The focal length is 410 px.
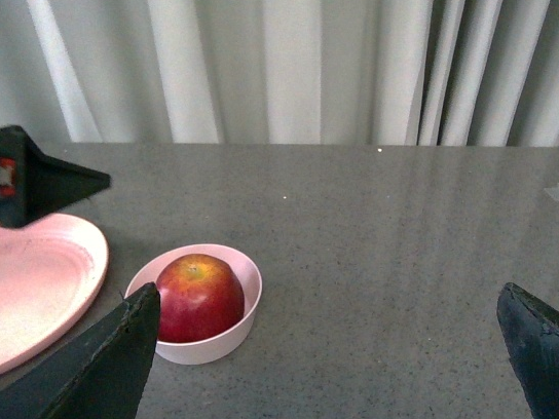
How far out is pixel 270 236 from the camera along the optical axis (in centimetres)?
50.2

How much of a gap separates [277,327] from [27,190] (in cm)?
23.5

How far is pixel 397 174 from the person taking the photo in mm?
629

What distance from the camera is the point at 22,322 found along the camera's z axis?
394 millimetres

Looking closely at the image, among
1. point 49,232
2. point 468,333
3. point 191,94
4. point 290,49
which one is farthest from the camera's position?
point 191,94

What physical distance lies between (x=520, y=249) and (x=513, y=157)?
0.260 metres

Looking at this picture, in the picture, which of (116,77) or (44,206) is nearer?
(44,206)

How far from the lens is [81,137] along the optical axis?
0.755 m

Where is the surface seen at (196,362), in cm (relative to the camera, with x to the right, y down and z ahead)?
(-6.8, 12.6, 34.1)

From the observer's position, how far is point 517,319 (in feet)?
0.299

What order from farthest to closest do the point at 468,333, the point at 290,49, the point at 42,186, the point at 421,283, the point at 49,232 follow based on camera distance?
the point at 290,49, the point at 49,232, the point at 421,283, the point at 468,333, the point at 42,186

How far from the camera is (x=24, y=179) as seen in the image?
28.5 centimetres

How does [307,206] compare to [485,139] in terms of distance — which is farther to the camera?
[485,139]

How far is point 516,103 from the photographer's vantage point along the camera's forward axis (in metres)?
0.633

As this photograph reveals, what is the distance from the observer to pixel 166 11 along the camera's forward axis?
609 millimetres

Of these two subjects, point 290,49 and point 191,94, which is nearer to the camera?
point 290,49

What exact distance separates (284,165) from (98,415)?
0.594 m

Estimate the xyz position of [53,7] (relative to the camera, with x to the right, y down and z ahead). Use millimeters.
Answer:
(-330, -296, 602)

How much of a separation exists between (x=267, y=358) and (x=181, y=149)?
0.458 m

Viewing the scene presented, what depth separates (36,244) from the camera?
0.492m

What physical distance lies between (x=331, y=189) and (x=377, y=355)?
0.284 meters

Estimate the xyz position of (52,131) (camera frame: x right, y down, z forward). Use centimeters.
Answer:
(-42.4, -14.6, 77.5)

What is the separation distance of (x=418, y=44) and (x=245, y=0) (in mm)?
270
